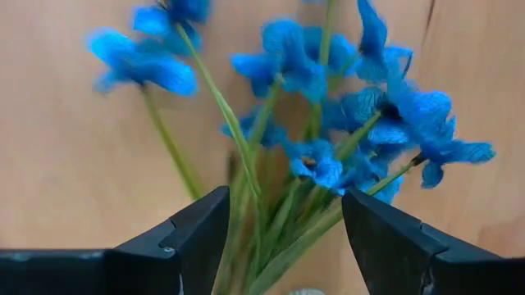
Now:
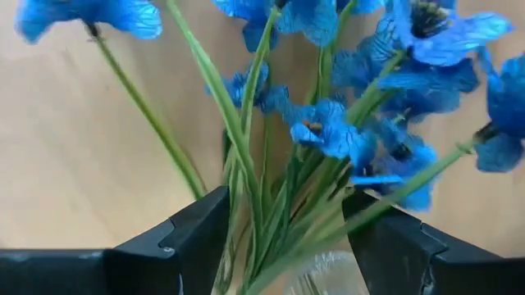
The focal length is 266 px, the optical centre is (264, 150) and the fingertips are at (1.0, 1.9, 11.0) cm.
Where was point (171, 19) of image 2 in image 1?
[204, 80]
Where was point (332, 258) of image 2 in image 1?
[305, 294]
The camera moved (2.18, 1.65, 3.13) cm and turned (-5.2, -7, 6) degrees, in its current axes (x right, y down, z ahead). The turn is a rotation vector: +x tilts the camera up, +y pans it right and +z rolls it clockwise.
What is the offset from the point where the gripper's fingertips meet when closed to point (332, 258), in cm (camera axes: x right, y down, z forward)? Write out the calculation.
In image 1: (305, 294)
Lens distortion: small
Without the rotation = (305, 294) rotated by (5.2, 7, -6) degrees = (350, 261)
Disparity in x = 350 - 332 = 18 px
Pixels from centre = 350 - 264 = 86 px
Depth = (focal length · move right - pixels from centre · move ahead) / disparity = (266 · 2.18 - 86 · 3.13) / 18 = (579.88 - 269.18) / 18 = 310.7 / 18 = 17.3 cm
Right of the camera = (x - centre x) · depth / focal length = (332 - 264) · 17.3 / 266 = 4.4 cm
Down from the camera = (y - centre y) · depth / focal length = (258 - 150) · 17.3 / 266 = 7.0 cm
From the fingertips = (right, down, depth) - fingertips = (4.4, 7.0, 17.3) - (1.0, 1.9, 11.0) = (3.4, 5.1, 6.3) cm
Between the fingers? no
